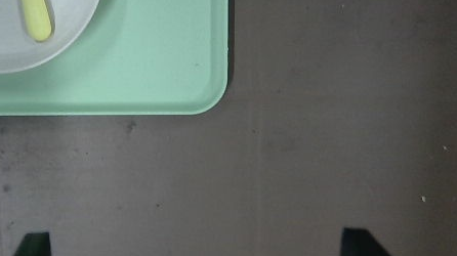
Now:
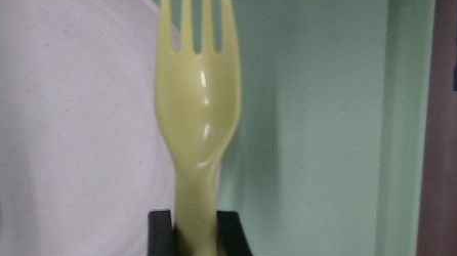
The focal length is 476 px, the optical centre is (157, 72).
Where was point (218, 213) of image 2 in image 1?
on the gripper
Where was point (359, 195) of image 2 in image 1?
[197, 8]
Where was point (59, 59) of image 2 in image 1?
out of view
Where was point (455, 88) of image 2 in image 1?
out of view
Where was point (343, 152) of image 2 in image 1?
out of view
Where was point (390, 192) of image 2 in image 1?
[215, 7]
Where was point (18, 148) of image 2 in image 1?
out of view
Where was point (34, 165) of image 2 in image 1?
out of view
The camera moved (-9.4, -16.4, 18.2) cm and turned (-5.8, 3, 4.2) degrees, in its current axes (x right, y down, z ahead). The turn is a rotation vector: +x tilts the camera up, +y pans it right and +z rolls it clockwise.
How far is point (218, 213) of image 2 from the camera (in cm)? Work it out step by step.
Match in image 1: it moves with the camera, so can't triangulate
Depth ≈ 15.5 cm
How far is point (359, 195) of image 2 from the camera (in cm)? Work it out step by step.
Match in image 1: (197, 8)
Lens distortion: small
Without the rotation = (197, 8) rotated by (5.8, -3, -4.2) degrees = (166, -44)
Disparity in y = -44 - 195 = -239 px
Pixels from centre = -44 - 72 = -116 px
Depth = (focal length · move down - pixels from centre · move ahead) / disparity = (476 · (-16.4) - (-116) · 18.2) / (-239) = (-7806.4 - (-2111.2)) / (-239) = -5695.2 / (-239) = 23.8 cm
